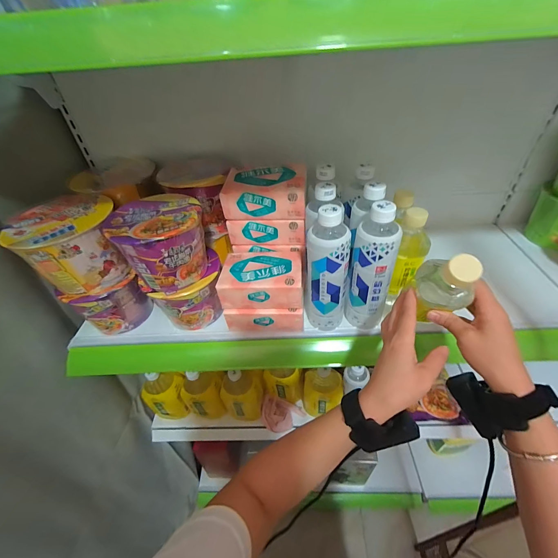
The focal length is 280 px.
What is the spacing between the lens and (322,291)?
1.353 ft

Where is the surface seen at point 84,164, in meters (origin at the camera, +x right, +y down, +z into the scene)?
(-0.397, -0.233, 0.571)

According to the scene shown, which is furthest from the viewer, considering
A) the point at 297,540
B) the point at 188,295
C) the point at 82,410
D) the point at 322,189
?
the point at 297,540

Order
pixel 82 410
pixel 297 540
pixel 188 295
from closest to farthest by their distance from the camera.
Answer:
pixel 188 295, pixel 82 410, pixel 297 540

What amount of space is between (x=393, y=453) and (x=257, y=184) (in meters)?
1.222

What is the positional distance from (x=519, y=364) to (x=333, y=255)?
0.229 meters

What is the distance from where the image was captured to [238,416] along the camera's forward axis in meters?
0.737

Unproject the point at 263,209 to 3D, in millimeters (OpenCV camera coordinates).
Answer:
(-24, -110, 443)

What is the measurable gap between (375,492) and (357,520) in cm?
14.8

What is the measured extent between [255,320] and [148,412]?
1.908ft

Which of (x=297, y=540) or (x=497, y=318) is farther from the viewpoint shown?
(x=297, y=540)

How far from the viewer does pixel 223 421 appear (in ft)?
2.467

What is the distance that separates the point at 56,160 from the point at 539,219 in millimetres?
959

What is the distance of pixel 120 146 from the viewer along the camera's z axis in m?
0.615

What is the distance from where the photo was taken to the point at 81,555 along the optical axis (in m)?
0.546

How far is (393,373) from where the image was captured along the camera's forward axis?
0.301 m

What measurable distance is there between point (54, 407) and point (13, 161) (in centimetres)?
46.2

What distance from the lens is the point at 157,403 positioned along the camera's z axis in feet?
2.313

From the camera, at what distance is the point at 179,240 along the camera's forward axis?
378mm

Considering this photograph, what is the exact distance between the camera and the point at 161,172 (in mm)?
521

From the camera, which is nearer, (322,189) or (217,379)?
(322,189)

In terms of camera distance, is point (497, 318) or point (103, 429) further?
point (103, 429)

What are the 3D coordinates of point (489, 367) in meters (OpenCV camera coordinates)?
(0.225, 0.095, 0.299)
